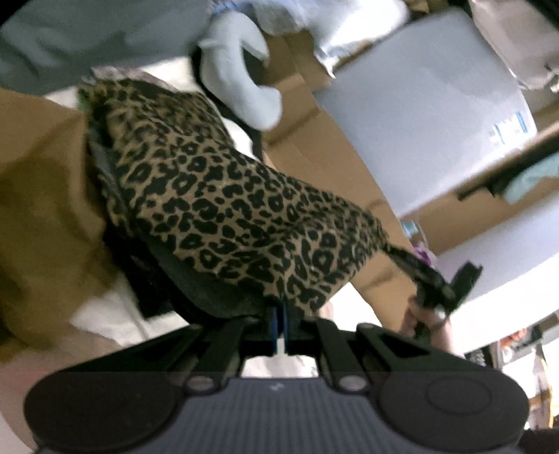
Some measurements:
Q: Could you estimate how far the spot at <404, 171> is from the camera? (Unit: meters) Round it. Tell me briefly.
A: The spot at <404, 171> sits 0.59 m from the camera.
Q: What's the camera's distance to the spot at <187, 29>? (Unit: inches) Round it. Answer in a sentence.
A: The camera sees the spot at <187, 29> at a depth of 13 in.
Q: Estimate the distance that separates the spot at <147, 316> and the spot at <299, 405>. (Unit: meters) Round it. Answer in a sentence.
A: The vector from the spot at <147, 316> to the spot at <299, 405> has a length of 0.24 m.
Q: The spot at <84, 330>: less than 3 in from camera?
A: no
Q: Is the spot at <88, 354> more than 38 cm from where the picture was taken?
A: no
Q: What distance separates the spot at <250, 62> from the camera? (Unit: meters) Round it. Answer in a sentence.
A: The z-distance from the camera to the spot at <250, 62> is 0.48 m.
